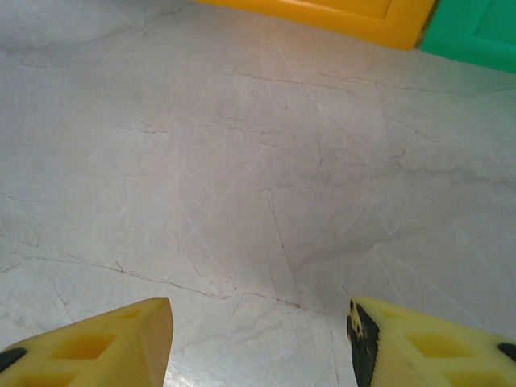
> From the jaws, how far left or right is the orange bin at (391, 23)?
5.4 centimeters to the right, roughly.
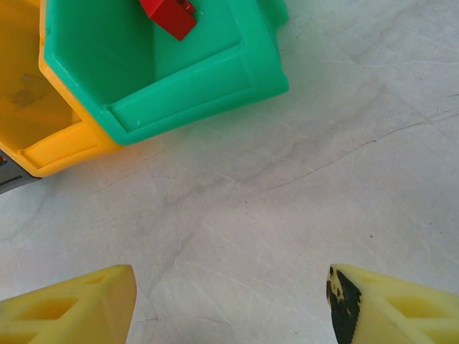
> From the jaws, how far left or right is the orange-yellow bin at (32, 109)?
17.9 centimeters to the left, roughly.
